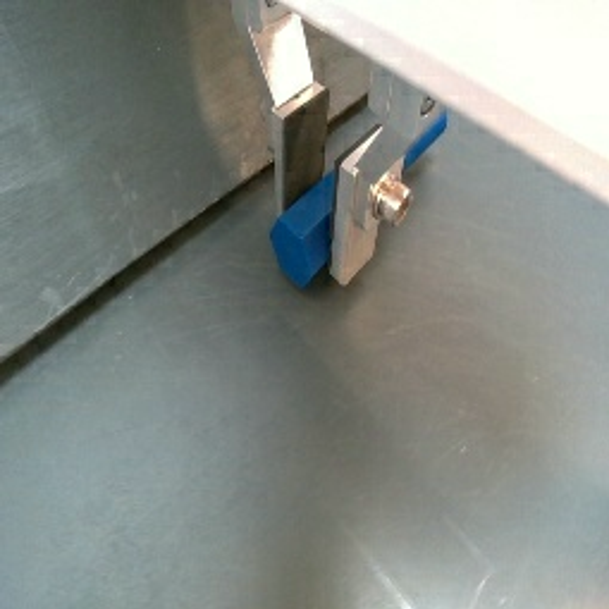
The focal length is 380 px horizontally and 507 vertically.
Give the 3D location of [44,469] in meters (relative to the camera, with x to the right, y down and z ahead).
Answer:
(-0.083, 0.039, 0.116)

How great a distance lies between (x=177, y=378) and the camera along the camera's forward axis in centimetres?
13.2

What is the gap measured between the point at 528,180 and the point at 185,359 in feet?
0.574

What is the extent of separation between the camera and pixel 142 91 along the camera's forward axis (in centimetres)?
14.7

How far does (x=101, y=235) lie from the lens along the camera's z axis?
14.0 centimetres

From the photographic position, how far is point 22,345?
128mm

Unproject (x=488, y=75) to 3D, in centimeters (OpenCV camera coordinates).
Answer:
(3.1, -2.9, 6.3)

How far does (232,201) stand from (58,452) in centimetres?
10.4

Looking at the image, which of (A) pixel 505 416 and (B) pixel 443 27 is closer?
(B) pixel 443 27

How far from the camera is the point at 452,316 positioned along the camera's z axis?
0.480 feet

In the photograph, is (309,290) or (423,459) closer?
(423,459)

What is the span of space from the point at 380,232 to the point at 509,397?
2.82 inches

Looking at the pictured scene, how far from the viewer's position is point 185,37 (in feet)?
0.510

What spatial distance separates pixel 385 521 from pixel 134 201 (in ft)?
0.411

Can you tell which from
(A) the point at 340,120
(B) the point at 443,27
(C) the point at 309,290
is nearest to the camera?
(B) the point at 443,27

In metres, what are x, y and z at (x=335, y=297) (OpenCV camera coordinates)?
(0.012, -0.002, 0.150)

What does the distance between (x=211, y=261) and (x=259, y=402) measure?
55 millimetres

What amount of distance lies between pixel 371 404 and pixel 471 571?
46mm

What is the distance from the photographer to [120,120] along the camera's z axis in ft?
0.468

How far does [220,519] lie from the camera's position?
0.110m

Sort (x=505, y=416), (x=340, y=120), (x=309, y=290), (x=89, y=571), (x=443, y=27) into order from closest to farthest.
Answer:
(x=443, y=27) < (x=89, y=571) < (x=505, y=416) < (x=309, y=290) < (x=340, y=120)

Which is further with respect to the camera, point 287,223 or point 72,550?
point 287,223

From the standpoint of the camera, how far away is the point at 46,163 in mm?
130
